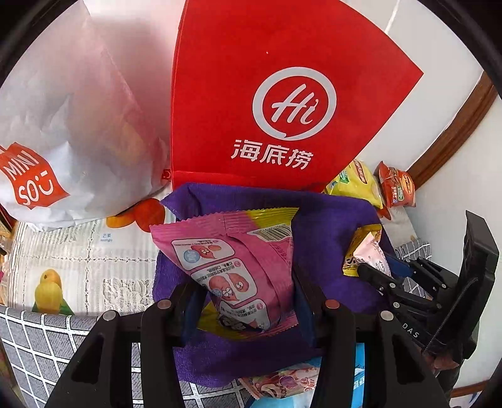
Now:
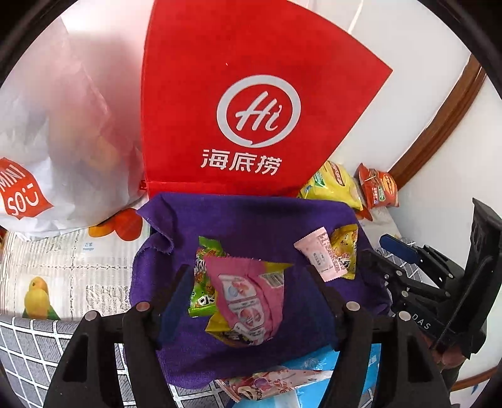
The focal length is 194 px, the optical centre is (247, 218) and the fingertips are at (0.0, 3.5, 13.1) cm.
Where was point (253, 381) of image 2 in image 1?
[278, 379]
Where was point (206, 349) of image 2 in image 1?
[231, 346]
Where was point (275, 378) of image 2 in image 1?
[302, 376]
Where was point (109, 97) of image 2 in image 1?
[133, 85]
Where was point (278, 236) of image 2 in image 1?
[302, 233]
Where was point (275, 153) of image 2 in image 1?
[307, 147]
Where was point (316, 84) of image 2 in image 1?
[352, 80]
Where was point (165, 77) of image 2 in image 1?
[201, 64]
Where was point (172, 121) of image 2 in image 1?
[204, 109]
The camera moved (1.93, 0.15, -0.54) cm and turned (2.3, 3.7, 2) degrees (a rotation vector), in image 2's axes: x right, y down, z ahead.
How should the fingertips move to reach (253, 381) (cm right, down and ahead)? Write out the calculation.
Match in image 1: (278, 379)
Lens distortion: too large to triangulate
Depth ≈ 12.8 cm
Right of the camera ≈ 0.6 cm
Down from the camera ≈ 14.8 cm
Offset = (right, down, depth) − fingertips = (0.6, 14.8, 12.8) − (0.0, 3.5, 13.1) = (0.6, 11.3, -0.3) cm
If I closed now, would that point be between the fingertips? no
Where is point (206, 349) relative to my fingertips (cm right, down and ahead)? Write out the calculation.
Match in image 1: (231, 346)
Lens distortion: too large to triangulate
Depth ≈ 15.8 cm
Right of the camera ≈ -4.1 cm
Down from the camera ≈ 13.1 cm
Offset = (right, down, depth) − fingertips = (-4.1, 13.1, 15.8) − (0.0, 3.5, 13.1) = (-4.1, 9.6, 2.7) cm
If I closed now, would that point be between the fingertips? no
